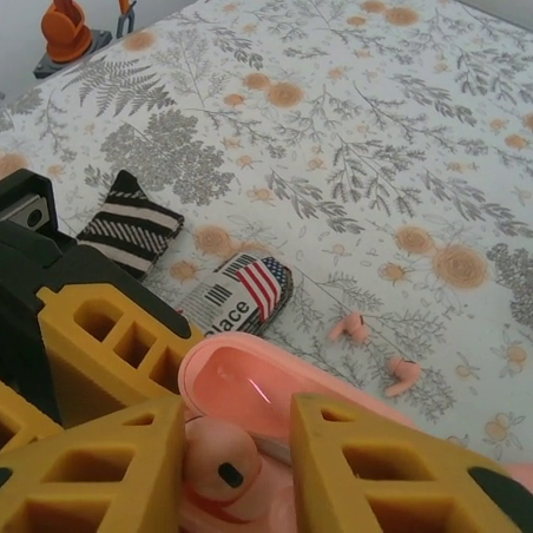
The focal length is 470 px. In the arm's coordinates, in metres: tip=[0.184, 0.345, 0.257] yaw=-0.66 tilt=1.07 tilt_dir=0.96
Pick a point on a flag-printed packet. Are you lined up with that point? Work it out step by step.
Flag-printed packet: pixel (238, 291)
Going straight down, the gripper lands at: (239, 422)
Error right in the image ~ -0.018 m
Error up in the image ~ 0.146 m
Image right, in the arm's axes = (cos(yaw), sin(yaw)) = (cos(-0.66), sin(-0.66)) = (0.790, -0.613)
Image up, in the arm's axes = (-sin(yaw), cos(yaw)) = (0.613, 0.790)
Move = error right * image right + error up * image up = -0.018 * (0.790, -0.613) + 0.146 * (0.613, 0.790) = (0.075, 0.126) m
New position = tip + move = (0.184, 0.345) + (0.075, 0.126) = (0.259, 0.471) m
Distance to move = sqrt(0.075**2 + 0.126**2) = 0.147 m
Lined up (within 0.02 m)? 0.147 >= 0.02, so no
